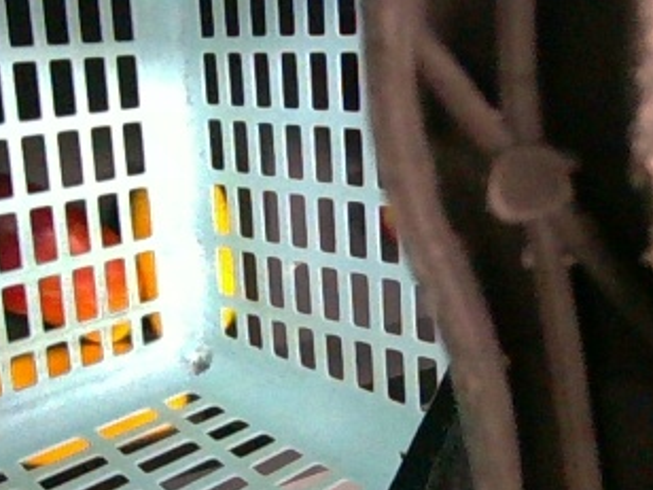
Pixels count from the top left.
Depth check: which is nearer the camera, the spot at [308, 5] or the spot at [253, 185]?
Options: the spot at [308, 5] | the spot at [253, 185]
the spot at [308, 5]
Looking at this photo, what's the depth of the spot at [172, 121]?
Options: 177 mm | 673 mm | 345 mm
345 mm
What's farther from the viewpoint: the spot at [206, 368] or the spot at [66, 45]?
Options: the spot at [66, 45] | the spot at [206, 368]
the spot at [206, 368]
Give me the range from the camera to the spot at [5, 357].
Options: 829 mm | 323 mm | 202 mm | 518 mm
323 mm
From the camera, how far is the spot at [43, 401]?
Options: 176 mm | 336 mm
336 mm
